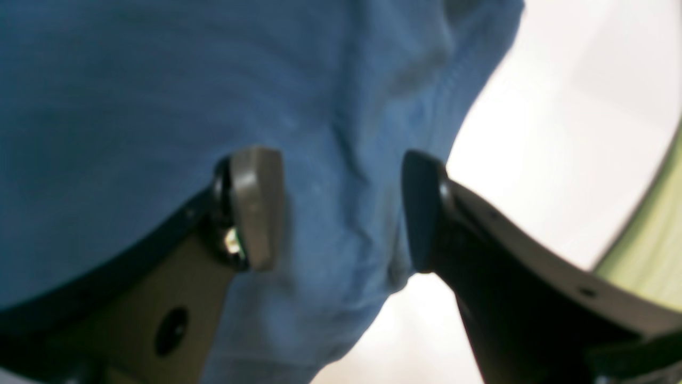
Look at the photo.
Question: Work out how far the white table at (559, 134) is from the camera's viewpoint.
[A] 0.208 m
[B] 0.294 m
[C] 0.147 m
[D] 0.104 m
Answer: A

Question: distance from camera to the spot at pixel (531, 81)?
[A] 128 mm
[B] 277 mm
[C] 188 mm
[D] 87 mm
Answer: C

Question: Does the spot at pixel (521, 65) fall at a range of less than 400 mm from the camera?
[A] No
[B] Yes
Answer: B

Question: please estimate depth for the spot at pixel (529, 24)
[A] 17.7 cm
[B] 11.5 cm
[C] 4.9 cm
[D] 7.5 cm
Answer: A

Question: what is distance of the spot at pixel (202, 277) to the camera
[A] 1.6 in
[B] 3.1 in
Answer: B

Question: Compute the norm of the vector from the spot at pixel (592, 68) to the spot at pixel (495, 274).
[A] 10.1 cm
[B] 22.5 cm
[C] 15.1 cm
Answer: B

